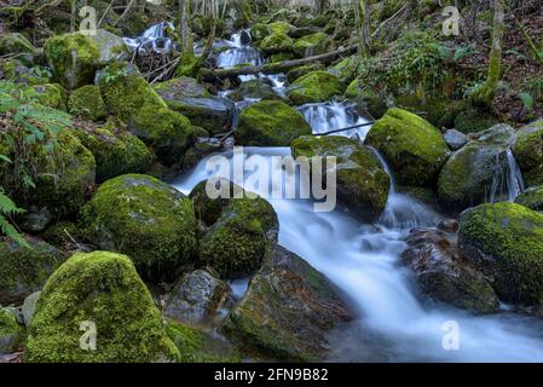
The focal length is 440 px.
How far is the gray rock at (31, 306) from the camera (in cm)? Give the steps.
Endpoints: (38, 290), (26, 326)
True size: about 30.8 cm
Apparent size = sqrt((38 - 26)^2 + (326 - 290)^2) = 38 px
Distance = focal length * true size / apparent size = 440 * 30.8 / 38 = 356.6 cm
